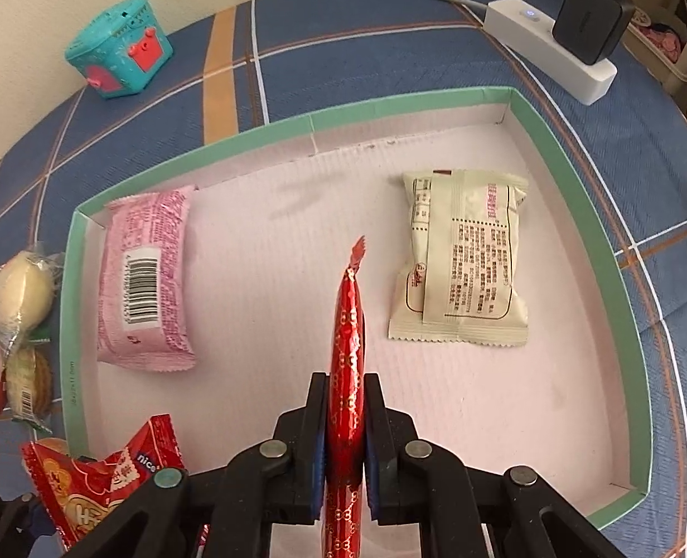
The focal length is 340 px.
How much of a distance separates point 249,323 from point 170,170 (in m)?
0.10

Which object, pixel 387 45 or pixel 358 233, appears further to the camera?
pixel 387 45

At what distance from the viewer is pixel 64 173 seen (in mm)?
231

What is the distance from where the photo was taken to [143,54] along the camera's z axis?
0.23m

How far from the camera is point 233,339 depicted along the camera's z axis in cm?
16.2

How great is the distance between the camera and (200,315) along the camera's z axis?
0.17 m

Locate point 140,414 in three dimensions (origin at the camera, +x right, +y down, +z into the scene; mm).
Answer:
(-112, 74, 155)

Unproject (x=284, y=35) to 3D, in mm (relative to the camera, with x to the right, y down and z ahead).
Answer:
(-49, -209, 236)

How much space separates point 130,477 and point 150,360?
0.06 meters

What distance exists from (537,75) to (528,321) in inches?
7.61

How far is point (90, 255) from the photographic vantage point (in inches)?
7.21

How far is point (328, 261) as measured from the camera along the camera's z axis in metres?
0.17

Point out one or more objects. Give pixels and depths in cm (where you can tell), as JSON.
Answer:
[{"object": "cream packet", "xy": [462, 256], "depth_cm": 14.2}, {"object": "black charger", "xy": [594, 20]}, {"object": "flat red patterned packet", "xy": [347, 335], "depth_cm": 10.4}, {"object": "pink packet", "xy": [146, 279], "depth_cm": 14.2}]

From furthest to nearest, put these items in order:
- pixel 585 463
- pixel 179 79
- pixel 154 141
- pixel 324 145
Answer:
pixel 179 79 > pixel 154 141 > pixel 324 145 > pixel 585 463

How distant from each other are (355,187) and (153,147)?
159 millimetres

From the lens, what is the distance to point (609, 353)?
0.420 feet

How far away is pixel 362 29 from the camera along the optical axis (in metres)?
0.23

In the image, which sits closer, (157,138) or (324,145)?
(324,145)
